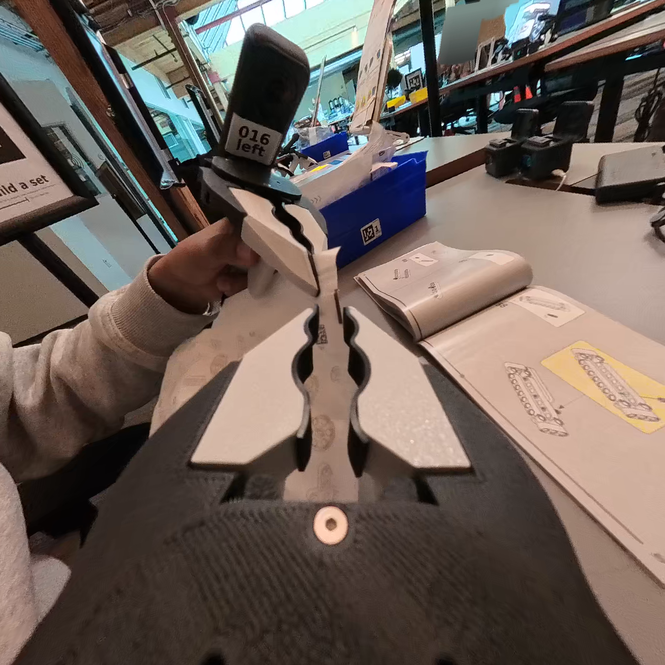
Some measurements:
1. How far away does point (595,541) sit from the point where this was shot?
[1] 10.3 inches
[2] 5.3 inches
2
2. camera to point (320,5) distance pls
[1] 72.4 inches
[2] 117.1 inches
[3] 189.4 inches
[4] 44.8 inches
3
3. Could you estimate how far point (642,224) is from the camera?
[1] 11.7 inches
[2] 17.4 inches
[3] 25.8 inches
1
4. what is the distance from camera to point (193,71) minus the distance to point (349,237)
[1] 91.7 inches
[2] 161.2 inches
2
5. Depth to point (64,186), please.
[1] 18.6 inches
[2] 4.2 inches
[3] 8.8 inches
1
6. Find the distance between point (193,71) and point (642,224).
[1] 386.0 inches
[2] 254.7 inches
2
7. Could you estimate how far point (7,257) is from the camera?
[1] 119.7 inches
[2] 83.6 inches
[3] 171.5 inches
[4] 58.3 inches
1
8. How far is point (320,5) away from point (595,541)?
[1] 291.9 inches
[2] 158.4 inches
1
